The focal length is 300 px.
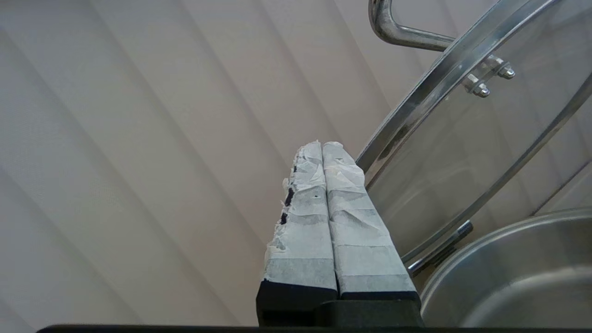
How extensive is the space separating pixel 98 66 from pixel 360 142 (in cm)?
29.1

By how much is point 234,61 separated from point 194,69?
4.2 centimetres

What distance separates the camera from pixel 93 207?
11.61 inches

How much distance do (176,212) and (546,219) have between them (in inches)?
16.14

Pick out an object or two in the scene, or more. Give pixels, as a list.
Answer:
- glass lid (467, 153)

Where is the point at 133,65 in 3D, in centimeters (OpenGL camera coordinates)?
(-15.9, 10.3, -29.2)

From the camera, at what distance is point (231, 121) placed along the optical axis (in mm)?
325

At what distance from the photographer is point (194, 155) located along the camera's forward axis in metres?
0.32

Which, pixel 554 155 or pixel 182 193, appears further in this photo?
pixel 554 155

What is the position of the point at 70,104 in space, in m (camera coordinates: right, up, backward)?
(-0.213, 0.062, -0.280)

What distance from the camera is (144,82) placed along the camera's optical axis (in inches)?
11.68

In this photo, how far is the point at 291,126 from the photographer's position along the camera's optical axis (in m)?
0.35

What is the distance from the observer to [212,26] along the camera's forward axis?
0.31 m

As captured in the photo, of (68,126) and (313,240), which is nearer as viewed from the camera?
(313,240)

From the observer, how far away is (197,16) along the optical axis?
0.30 meters

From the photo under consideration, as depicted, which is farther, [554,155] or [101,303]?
[554,155]

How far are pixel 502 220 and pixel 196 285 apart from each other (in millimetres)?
444

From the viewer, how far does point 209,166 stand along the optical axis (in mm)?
323
